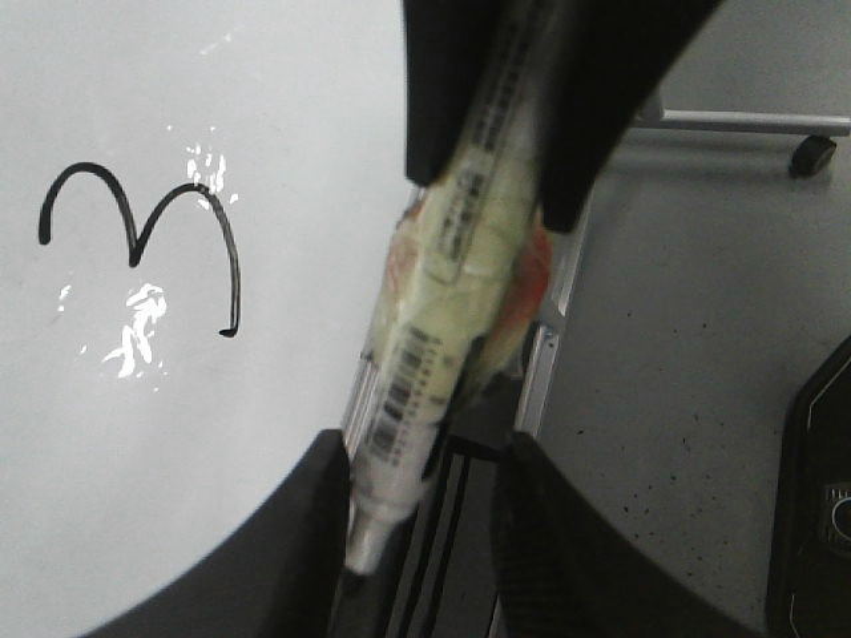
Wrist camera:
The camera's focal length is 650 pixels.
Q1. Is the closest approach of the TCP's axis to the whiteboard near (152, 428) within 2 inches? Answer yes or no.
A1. No

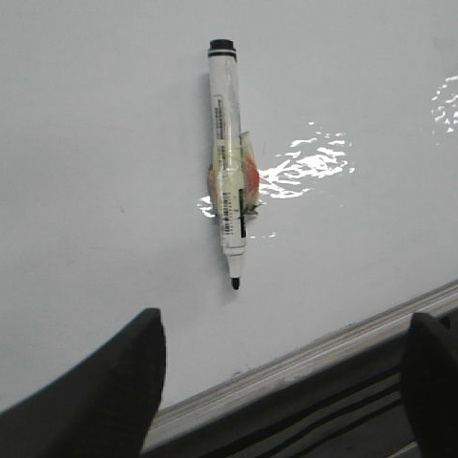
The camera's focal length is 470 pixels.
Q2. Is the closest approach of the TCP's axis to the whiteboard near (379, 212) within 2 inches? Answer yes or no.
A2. No

